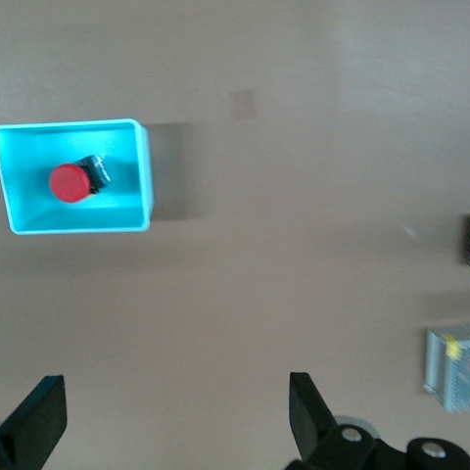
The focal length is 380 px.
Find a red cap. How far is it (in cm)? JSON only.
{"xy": [69, 181], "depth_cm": 36.7}
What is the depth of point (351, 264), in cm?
46.2
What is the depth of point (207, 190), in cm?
44.3
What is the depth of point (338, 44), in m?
0.389
